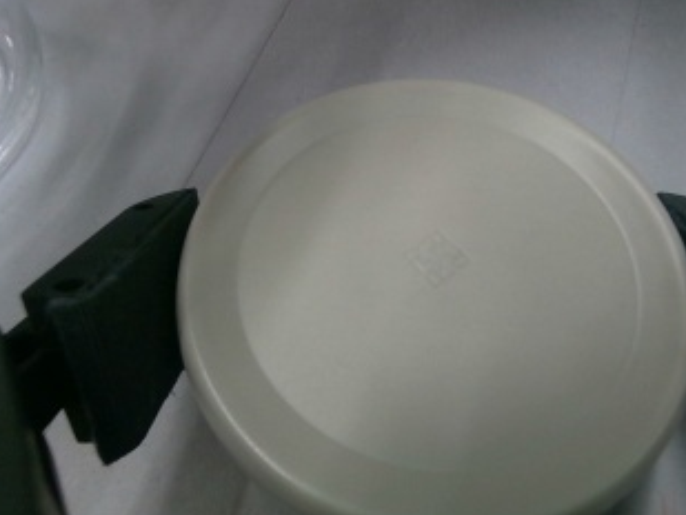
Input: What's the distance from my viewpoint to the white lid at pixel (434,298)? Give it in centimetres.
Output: Approx. 7.0 cm.
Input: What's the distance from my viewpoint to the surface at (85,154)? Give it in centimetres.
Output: Approx. 12.4 cm.
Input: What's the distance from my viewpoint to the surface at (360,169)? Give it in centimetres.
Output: Approx. 8.2 cm.
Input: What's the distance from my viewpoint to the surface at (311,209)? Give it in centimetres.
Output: Approx. 7.9 cm.
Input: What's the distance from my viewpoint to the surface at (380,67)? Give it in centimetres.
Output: Approx. 12.3 cm.
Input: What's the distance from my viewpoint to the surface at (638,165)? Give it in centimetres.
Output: Approx. 10.4 cm.
